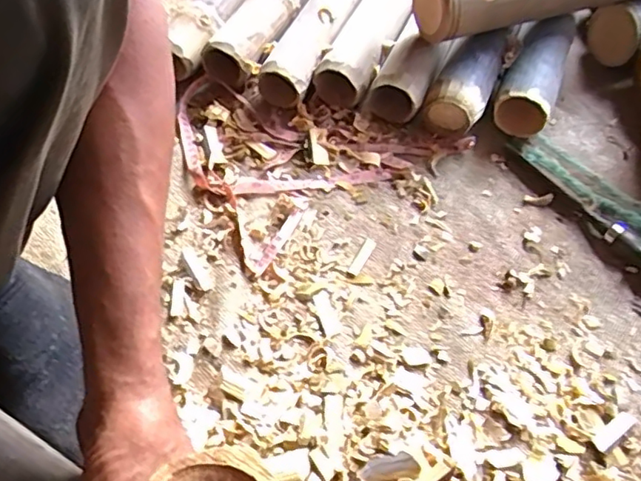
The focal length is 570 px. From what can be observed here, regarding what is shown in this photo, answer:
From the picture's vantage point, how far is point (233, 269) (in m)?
0.522

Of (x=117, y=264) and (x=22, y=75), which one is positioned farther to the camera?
(x=117, y=264)

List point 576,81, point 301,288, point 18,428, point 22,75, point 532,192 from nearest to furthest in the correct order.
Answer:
point 22,75 < point 18,428 < point 301,288 < point 532,192 < point 576,81

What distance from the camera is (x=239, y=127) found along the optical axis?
1.992 ft

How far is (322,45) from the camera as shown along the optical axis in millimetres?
610

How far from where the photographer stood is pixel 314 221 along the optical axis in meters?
0.556

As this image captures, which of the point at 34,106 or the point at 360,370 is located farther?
the point at 360,370

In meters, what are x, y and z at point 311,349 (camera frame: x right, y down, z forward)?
(-0.007, 0.092, 0.491)

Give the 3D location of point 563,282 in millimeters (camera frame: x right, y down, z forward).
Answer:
(227, 39, 527)

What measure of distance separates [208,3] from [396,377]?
456 mm

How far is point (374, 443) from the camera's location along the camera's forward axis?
449 millimetres

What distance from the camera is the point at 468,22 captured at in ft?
1.931

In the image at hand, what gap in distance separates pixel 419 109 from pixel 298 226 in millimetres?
184

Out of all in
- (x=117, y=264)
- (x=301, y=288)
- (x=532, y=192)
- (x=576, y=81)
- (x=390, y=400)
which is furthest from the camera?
(x=576, y=81)

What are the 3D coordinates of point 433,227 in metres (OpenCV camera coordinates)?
(0.110, -0.013, 0.554)

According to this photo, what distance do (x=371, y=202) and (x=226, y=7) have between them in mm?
294

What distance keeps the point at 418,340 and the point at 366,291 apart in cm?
6.4

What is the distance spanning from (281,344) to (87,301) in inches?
7.36

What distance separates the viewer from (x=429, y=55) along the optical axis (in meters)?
0.603

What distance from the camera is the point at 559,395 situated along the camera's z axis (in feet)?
1.558

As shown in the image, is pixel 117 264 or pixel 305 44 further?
pixel 305 44

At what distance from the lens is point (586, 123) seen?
0.635 m

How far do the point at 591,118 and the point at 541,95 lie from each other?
108 mm
